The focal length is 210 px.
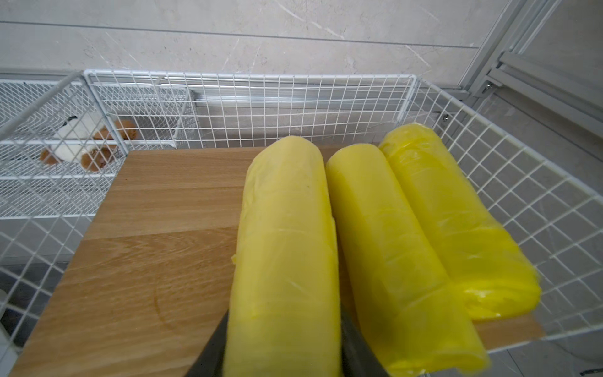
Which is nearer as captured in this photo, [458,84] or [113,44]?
[113,44]

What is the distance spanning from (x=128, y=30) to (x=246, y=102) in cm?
15.7

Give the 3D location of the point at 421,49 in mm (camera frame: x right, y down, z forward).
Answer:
(193, -191, 310)

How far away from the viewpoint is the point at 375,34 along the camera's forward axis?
0.290m

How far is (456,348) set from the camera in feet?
0.251

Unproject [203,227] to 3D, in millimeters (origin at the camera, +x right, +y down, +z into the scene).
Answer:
(-64, 27, 157)

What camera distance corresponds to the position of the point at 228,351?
0.067 meters

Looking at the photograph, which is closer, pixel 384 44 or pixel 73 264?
pixel 73 264

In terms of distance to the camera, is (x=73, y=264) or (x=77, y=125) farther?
(x=77, y=125)

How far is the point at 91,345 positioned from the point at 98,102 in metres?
0.170

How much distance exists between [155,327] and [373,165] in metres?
0.155

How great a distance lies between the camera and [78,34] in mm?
253

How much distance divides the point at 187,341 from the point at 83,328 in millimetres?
55

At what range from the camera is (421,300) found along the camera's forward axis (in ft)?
0.288

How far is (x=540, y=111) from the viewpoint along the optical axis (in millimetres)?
277

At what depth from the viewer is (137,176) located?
0.186 metres

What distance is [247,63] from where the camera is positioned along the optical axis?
297 mm

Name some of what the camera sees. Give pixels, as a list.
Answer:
- white wire shelf [248,97]
- yellow roll [284,228]
